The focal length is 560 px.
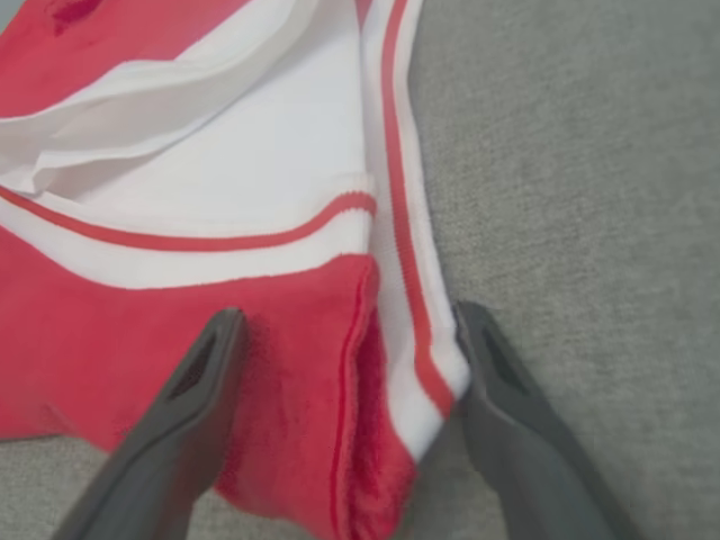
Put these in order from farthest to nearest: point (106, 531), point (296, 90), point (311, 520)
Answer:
point (296, 90), point (311, 520), point (106, 531)

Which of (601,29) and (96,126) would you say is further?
(96,126)

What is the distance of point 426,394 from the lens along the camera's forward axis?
9.3 cm

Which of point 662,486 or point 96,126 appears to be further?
point 96,126

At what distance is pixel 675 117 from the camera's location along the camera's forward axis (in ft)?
0.318

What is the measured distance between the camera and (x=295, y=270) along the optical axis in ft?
0.375

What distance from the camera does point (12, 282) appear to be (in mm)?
169

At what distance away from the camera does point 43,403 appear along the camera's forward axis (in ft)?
0.460

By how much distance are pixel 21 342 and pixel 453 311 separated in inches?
4.85

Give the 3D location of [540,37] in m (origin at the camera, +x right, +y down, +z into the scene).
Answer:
(0.039, -0.050, 0.117)

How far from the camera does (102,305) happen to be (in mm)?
142

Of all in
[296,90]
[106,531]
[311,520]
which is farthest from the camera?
[296,90]

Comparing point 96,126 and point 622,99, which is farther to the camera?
point 96,126

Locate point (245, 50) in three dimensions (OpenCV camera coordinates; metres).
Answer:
(-0.031, -0.059, 0.144)

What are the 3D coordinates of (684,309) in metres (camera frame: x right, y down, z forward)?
(0.049, 0.006, 0.086)

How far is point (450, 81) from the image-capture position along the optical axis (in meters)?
0.124

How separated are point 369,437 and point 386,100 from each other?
0.074m

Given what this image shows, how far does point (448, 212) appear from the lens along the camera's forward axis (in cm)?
11.1

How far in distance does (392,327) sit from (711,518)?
0.174 feet

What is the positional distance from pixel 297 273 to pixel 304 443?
0.109 feet

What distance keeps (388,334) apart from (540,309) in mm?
26

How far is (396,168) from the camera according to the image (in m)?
0.117

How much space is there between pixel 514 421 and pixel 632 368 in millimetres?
23
